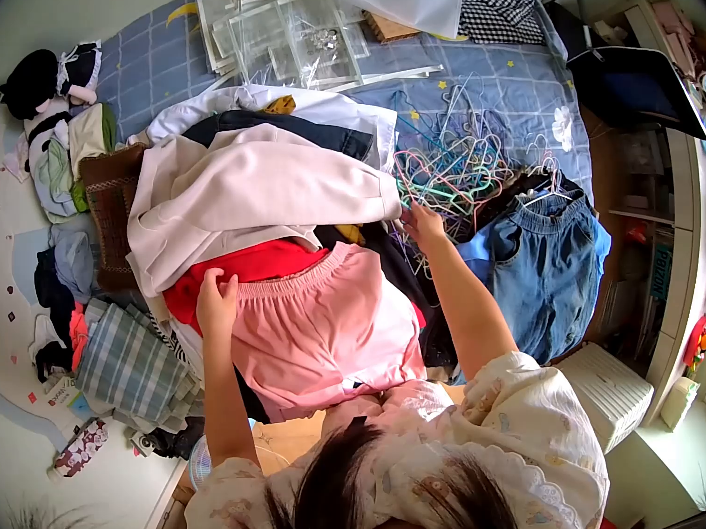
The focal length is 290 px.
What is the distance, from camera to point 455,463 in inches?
6.72

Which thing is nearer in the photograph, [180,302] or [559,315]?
[180,302]

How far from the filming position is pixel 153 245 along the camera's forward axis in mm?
483

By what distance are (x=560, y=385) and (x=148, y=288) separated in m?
0.674

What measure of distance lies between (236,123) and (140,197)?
0.276 metres

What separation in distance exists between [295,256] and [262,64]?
555 mm

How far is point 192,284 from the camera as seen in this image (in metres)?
0.522

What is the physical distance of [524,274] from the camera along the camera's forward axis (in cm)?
67.5

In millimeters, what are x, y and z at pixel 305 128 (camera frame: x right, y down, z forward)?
(-106, -303, 583)

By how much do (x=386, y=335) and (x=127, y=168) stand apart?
844 mm

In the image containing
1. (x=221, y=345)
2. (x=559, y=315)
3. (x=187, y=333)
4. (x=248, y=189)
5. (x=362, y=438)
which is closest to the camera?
(x=362, y=438)

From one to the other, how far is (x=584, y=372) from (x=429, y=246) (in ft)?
5.241

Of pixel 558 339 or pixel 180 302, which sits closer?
pixel 180 302

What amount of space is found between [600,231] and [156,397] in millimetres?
1680

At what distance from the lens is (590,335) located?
1450mm

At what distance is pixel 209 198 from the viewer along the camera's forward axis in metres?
0.496

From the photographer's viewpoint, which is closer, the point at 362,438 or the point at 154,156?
the point at 362,438

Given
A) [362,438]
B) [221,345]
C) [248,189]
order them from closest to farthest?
[362,438], [221,345], [248,189]

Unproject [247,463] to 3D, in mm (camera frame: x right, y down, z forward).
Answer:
(-142, 272, 302)

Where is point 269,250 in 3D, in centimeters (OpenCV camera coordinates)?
(-15.4, -2.6, 51.4)

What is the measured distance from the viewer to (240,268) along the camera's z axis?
506 mm

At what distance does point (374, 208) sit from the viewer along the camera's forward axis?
59.9 centimetres

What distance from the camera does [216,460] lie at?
323mm
